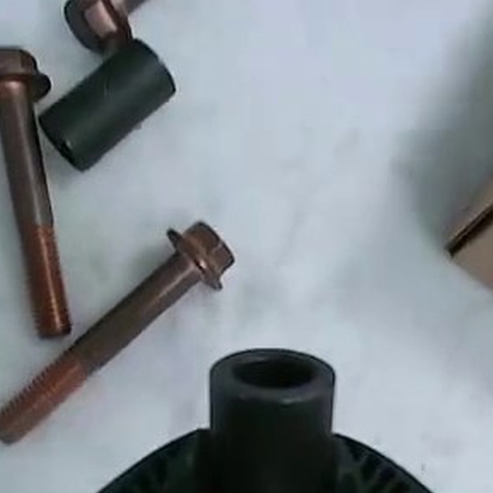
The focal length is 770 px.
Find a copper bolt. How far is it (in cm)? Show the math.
Position in the image: (203, 258)
Opposite edges: (40, 422), (217, 235)
Size in the image = sqrt((217 - 40)^2 + (422 - 235)^2) = 257 px
Real size: about 6.6 cm
Distance from the camera = focal length * real size / size in the image = 770 * 6.6 / 257 = 19.8 cm
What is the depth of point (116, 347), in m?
0.198
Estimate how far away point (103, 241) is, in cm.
21.0
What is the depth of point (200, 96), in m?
0.220
